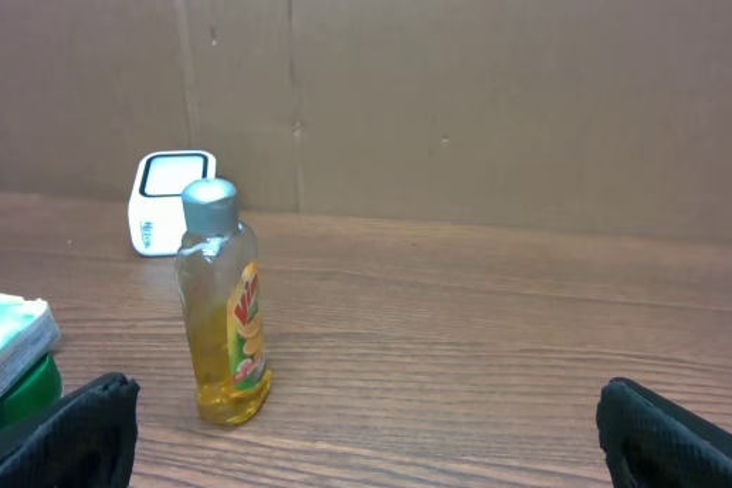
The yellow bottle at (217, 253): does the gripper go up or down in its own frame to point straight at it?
down
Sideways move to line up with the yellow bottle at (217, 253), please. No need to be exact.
left: 96 millimeters
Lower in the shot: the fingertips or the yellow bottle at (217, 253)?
the fingertips
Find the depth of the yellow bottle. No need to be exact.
271 millimeters
